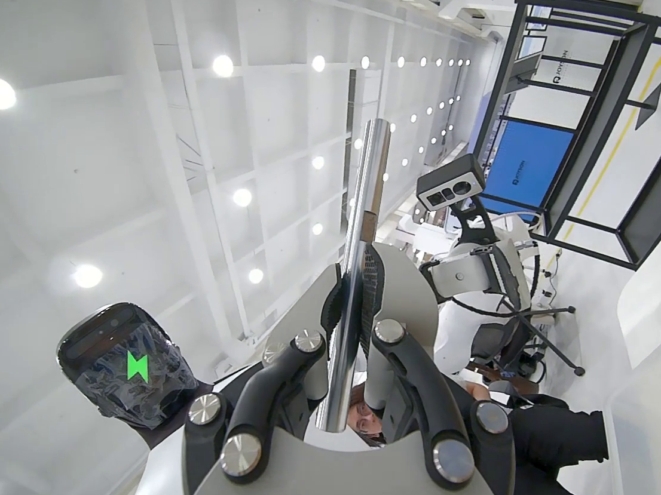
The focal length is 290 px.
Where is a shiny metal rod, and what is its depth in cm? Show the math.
Location: (363, 224)
Edge pixels: (329, 431), (379, 119)
Apparent size = √((379 − 329)² + (431 − 119)²) = 316 px
Real size ≈ 13.5 cm
Depth = focal length × real size ÷ apparent size = 290 × 13.5 ÷ 316 = 12.4 cm
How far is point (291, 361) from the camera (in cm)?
8.2
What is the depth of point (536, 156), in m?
1.943
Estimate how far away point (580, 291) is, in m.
2.320
